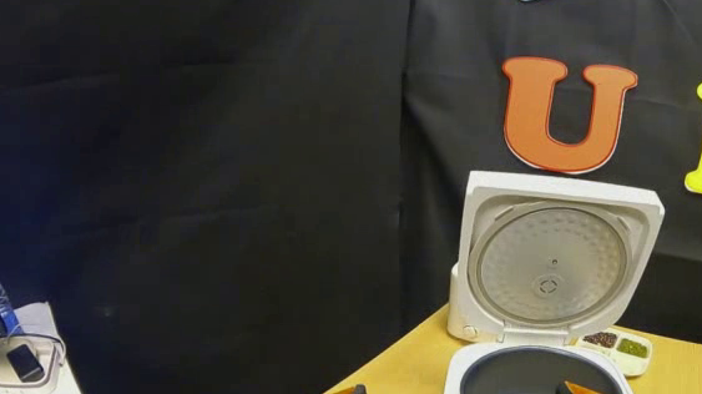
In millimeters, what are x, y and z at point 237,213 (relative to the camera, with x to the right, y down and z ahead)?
(-224, 33, 756)

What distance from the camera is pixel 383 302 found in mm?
1008

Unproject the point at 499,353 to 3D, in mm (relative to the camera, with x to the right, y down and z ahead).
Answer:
(164, 210, 408)

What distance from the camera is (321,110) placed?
0.83 m

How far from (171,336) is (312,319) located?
0.34 meters

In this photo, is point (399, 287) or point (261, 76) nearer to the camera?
point (261, 76)

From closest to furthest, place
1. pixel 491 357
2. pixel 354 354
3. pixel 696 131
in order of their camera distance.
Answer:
pixel 491 357
pixel 696 131
pixel 354 354

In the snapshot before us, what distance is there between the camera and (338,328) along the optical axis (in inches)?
36.68

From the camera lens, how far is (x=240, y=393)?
0.78m

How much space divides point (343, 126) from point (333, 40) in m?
0.22

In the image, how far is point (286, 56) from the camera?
0.75 metres

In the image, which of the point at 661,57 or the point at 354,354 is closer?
the point at 661,57

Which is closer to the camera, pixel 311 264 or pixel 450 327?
pixel 450 327

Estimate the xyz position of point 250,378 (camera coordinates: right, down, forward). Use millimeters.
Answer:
(-257, 444, 798)

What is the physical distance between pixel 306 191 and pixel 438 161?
12.90 inches

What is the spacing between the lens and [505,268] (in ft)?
1.31

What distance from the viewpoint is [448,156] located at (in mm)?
912

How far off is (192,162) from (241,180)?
107 millimetres

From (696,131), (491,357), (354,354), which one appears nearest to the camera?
(491,357)

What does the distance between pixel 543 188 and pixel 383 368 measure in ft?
1.33

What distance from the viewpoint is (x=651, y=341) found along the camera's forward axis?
0.55 metres

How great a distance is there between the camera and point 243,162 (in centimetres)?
74.7

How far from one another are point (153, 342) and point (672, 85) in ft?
3.98
